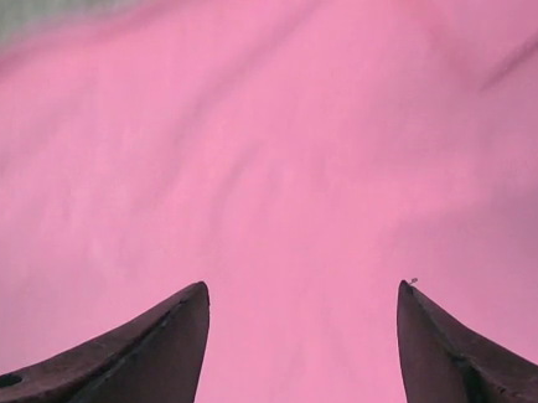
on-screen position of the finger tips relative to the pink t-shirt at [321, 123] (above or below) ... below
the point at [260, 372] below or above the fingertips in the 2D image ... below
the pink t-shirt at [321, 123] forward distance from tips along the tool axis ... 0.140 m
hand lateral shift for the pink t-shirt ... 0.006 m to the right
